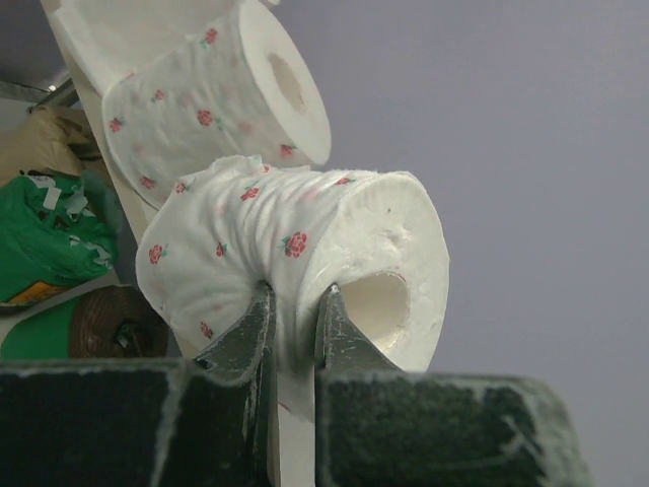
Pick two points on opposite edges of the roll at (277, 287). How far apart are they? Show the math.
Physical span ≈ 14.8 cm
Edge pixels: (137, 273), (445, 304)
Apparent span = √((445 − 137)² + (304 − 273)²) = 310 px
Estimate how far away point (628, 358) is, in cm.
38.1
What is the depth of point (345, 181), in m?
0.142
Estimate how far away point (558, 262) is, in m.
0.398
